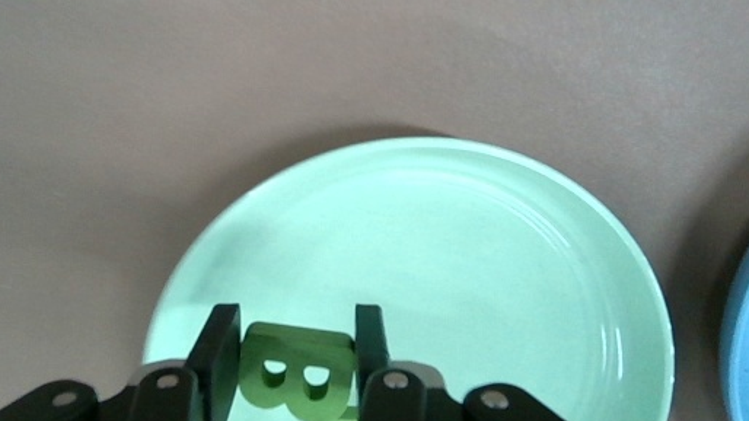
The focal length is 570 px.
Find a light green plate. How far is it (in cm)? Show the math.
Pixel: (503, 276)
Endpoints: (207, 228), (670, 333)
Apparent size = √((670 − 207)² + (333 − 228)²) = 475 px
True size ≈ 17.4 cm
Depth = focal length × true size ÷ apparent size = 570 × 17.4 ÷ 475 = 20.9 cm
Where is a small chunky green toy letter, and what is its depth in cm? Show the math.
Pixel: (283, 356)
Endpoints: (291, 411), (302, 328)
Apparent size = √((302 − 291)² + (411 − 328)²) = 84 px
True size ≈ 2.1 cm
Depth = focal length × true size ÷ apparent size = 570 × 2.1 ÷ 84 = 14.2 cm
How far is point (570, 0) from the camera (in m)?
0.211
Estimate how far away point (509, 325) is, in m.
0.231
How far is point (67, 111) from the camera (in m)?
0.213
